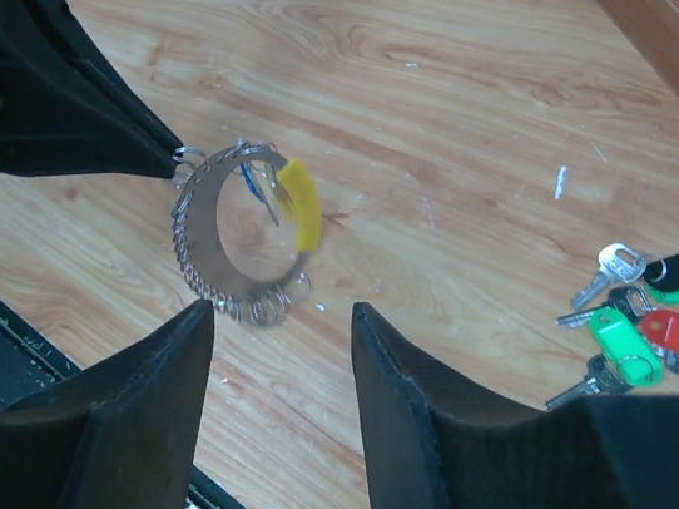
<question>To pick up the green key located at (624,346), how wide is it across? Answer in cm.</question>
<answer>About 2.3 cm across.</answer>
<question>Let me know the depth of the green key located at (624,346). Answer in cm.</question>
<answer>28.1 cm or so.</answer>
